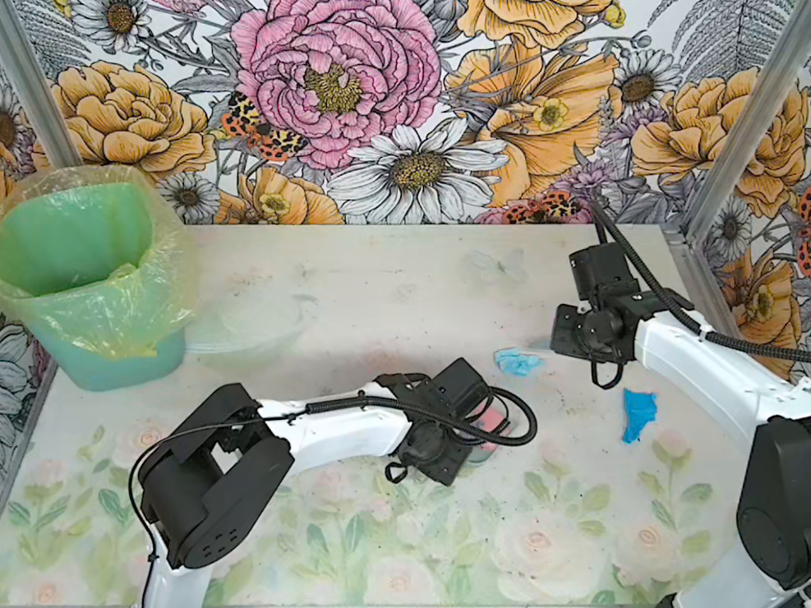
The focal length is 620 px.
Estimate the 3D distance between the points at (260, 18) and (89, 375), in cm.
60.4
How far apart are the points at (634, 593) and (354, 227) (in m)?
0.789
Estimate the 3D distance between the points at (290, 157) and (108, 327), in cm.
48.8
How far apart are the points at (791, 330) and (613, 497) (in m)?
0.416
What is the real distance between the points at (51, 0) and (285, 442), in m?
0.785
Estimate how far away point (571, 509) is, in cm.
88.9
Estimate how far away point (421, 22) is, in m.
0.953
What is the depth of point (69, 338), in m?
0.802
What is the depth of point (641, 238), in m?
1.250
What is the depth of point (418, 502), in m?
0.894
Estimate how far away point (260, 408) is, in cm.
53.1
